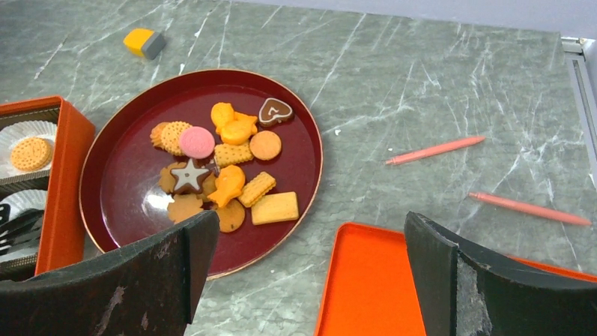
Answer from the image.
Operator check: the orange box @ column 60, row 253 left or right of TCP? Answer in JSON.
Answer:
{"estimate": "left"}
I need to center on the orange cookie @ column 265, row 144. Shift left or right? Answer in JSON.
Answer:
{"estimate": "left"}
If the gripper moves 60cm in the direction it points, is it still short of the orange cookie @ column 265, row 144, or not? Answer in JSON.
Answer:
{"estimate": false}
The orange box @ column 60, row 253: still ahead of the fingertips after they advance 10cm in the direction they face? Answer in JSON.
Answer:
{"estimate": false}
